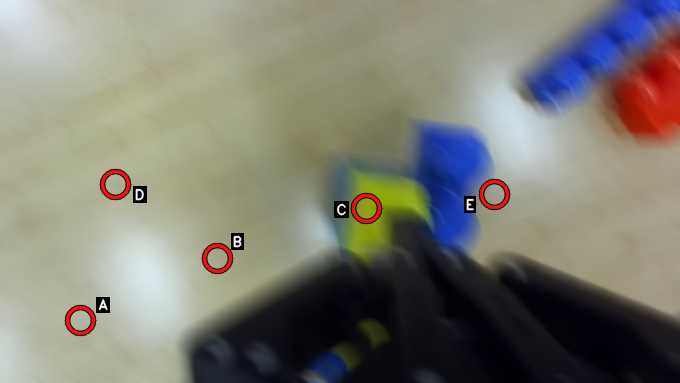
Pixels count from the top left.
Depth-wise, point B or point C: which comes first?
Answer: point C
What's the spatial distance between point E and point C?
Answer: 0.224m
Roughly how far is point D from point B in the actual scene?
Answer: 0.110m
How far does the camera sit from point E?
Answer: 0.371m
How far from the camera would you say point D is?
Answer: 0.347m
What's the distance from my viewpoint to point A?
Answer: 0.369m
